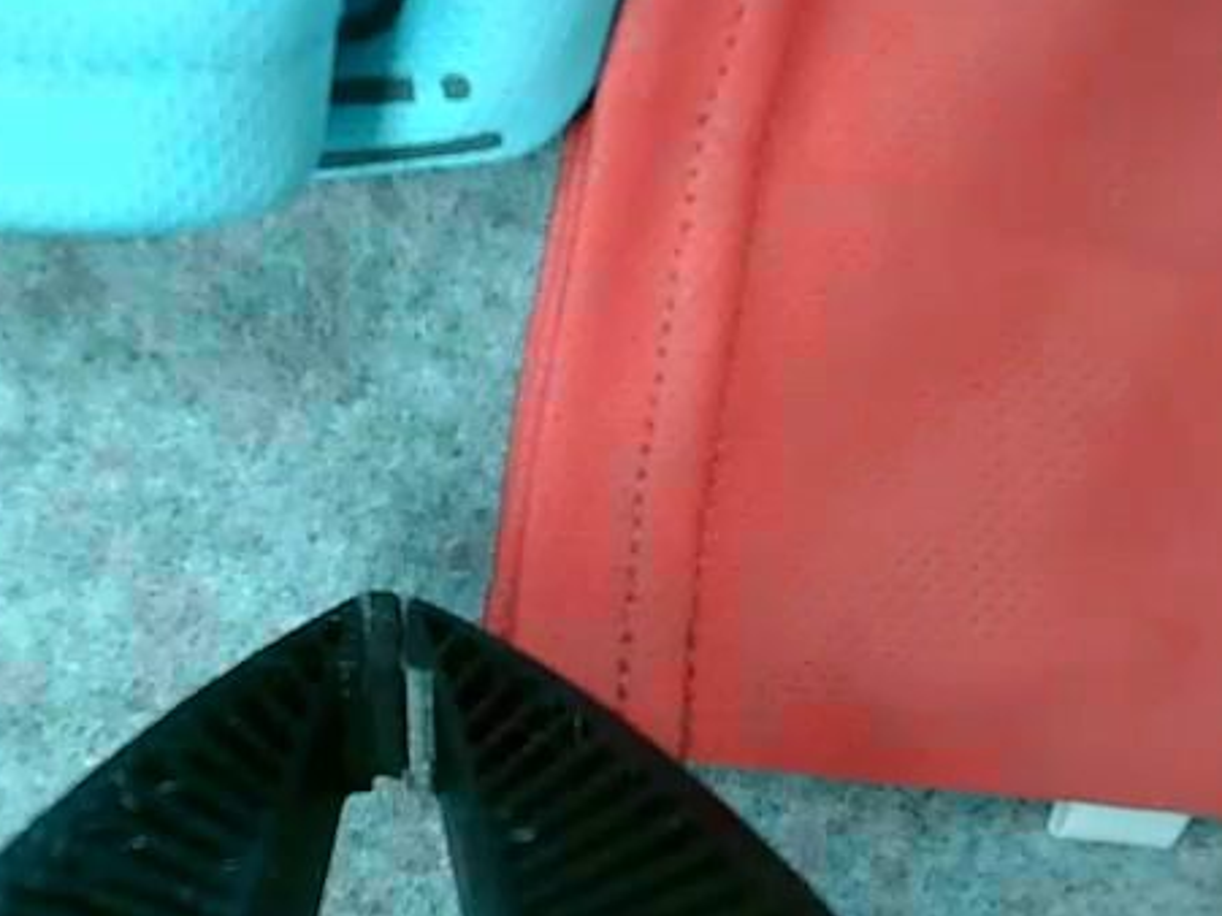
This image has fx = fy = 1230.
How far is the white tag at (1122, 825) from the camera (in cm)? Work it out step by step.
True size ≈ 1.5 cm
Edges: (1046, 818), (1181, 832)
Size in pixels = √((1181 − 1046)² + (832 − 818)²) = 136 px
Depth = focal length × true size ÷ size in pixels = 1230 × 1.5 ÷ 136 = 13.6 cm
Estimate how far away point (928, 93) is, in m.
0.119
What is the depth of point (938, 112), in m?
0.119
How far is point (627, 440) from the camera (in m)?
0.122
